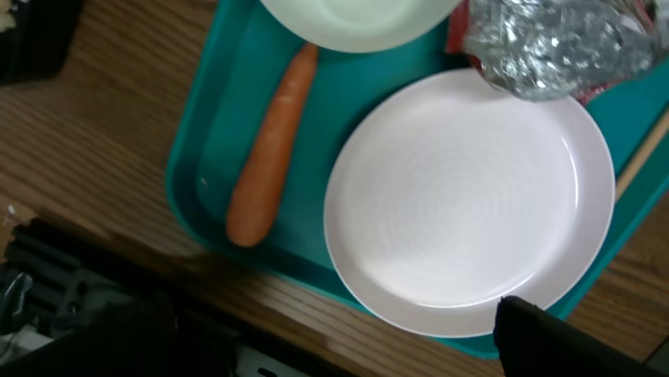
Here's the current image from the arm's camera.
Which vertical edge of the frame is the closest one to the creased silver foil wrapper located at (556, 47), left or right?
Right
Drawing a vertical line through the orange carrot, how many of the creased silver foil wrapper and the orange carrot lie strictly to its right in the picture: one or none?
One
